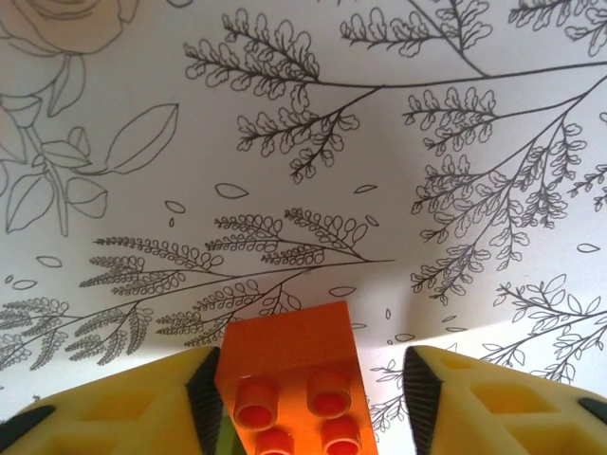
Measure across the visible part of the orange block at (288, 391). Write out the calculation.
Real size ≈ 3.0 cm
Opposite edges: (224, 404), (360, 377)
Size in the image = √((360 - 224)² + (404 - 377)²) = 139 px
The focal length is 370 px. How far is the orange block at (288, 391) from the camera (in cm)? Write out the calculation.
Distance from the camera = focal length · real size / size in the image = 370 · 3.0 / 139 = 8.0 cm
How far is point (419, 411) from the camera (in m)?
0.082
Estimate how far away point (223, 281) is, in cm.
9.1
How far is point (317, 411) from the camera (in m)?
0.076
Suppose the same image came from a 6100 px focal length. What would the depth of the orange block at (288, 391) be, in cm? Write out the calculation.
Distance from the camera = focal length · real size / size in the image = 6100 · 3.0 / 139 = 131.7 cm
